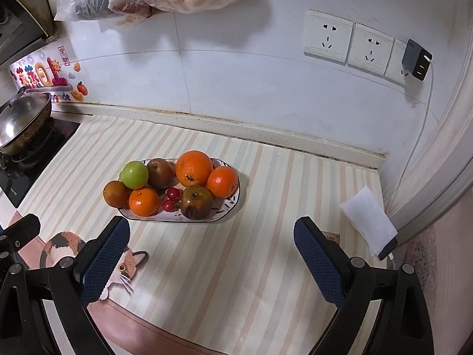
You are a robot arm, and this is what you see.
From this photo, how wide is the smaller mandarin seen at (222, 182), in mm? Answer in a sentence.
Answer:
The smaller mandarin seen at (222, 182) is roughly 60 mm across.
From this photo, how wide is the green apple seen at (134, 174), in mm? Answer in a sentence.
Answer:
The green apple seen at (134, 174) is roughly 55 mm across.
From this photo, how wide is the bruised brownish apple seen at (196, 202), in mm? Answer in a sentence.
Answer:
The bruised brownish apple seen at (196, 202) is roughly 56 mm across.
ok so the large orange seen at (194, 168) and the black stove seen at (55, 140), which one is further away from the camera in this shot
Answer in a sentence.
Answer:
Comparing how far the large orange seen at (194, 168) and the black stove seen at (55, 140) are from the camera, the farther is the black stove.
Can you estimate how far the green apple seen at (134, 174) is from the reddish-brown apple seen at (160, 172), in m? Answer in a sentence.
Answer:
The actual distance between the reddish-brown apple seen at (160, 172) and the green apple seen at (134, 174) is close to 0.06 m.
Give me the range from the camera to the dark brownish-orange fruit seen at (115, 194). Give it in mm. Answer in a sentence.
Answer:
Looking through the camera, the dark brownish-orange fruit seen at (115, 194) is about 371 mm away.
